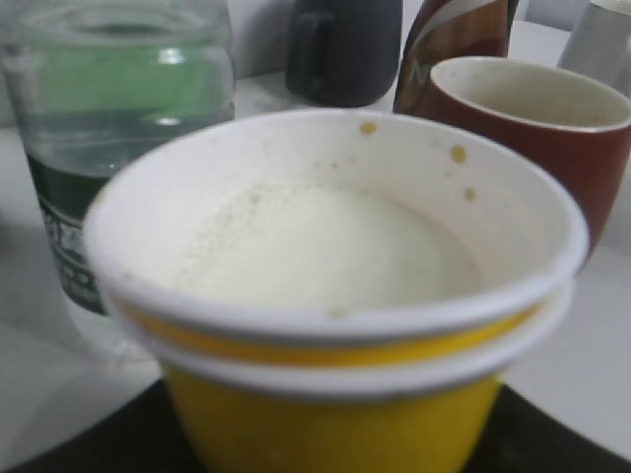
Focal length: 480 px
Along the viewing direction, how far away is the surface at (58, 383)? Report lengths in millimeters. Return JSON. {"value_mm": 158}
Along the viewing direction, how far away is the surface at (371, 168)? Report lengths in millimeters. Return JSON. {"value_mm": 116}
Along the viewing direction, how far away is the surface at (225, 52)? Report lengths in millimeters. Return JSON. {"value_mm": 400}
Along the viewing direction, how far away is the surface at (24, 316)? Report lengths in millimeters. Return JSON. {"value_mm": 180}
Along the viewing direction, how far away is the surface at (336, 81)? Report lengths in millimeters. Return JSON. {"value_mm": 360}
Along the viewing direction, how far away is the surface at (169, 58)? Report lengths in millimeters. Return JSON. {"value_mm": 120}
